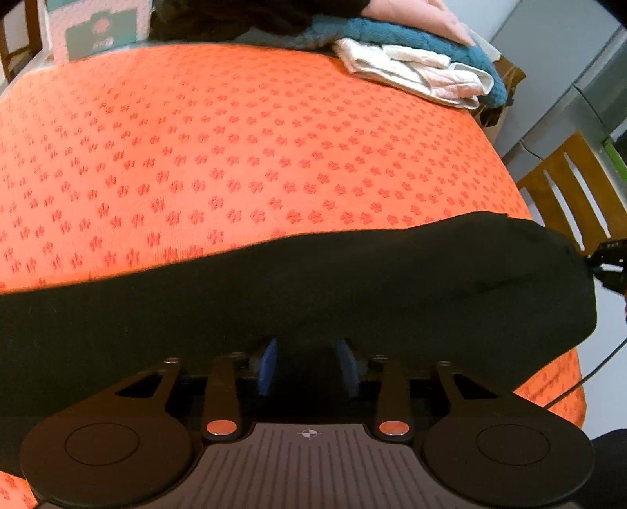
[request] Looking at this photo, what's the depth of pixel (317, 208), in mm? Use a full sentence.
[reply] The estimated depth of pixel (317, 208) from the camera is 234mm.
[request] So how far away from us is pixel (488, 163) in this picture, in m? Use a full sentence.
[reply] The distance between the lens and pixel (488, 163) is 0.38m.
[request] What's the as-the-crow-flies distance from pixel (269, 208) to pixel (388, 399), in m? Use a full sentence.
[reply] Measured in 3D, the distance from pixel (269, 208) to pixel (388, 399) is 0.18m.
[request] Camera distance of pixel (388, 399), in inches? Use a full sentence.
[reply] Pixel (388, 399) is at a depth of 3in.
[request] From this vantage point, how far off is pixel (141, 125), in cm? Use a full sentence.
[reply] In camera coordinates, pixel (141, 125) has a depth of 22cm.
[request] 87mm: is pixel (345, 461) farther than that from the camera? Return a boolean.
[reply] false
